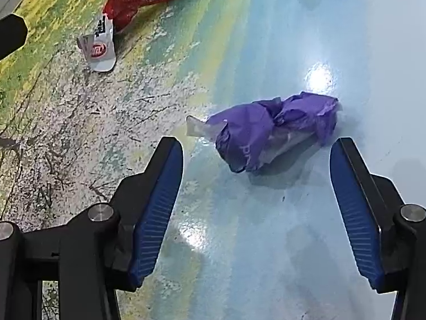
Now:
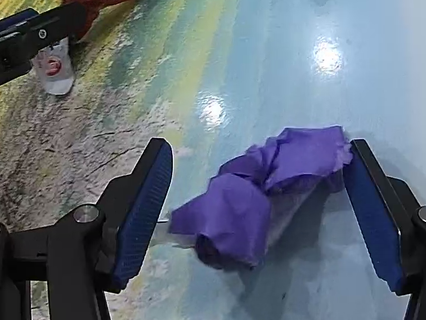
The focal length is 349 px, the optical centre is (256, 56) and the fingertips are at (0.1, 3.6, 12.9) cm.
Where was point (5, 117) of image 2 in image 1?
[46, 92]
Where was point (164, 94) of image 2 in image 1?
[195, 69]
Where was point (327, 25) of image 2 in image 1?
[316, 26]
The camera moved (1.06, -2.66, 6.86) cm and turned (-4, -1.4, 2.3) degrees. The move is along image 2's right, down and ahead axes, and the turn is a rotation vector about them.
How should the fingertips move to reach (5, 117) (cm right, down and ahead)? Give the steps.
Match in image 1: (46, 92)
Lens distortion: too large to triangulate
Depth ≈ 21.8 cm
Right of the camera ≈ -19.7 cm
Down from the camera ≈ 4.8 cm
Offset = (right, down, depth) - fingertips = (-19.7, 4.8, 21.8) - (0.1, 3.6, 12.9) = (-19.8, 1.2, 8.9) cm
Between the fingers? no
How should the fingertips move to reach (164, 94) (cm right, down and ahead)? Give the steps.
Match in image 1: (195, 69)
Lens distortion: small
Corrected for the turn = (195, 69) rotated by (4, 1.4, -2.3) degrees = (204, 47)
Parallax in y = 47 - 94 = -47 px
Pixels from centre = 47 - 56 = -9 px
Depth = (focal length * move down - pixels from centre * move ahead) / parallax = (349 * (-2.66) - (-9) * 6.86) / (-47) = (-928.34 - (-61.74)) / (-47) = -866.6 / (-47) = 18.4 cm
Right of the camera ≈ -5.0 cm
Down from the camera ≈ 2.1 cm
Offset = (right, down, depth) - fingertips = (-5.0, 2.1, 18.4) - (0.1, 3.6, 12.9) = (-5.1, -1.5, 5.5) cm
Between the fingers? no
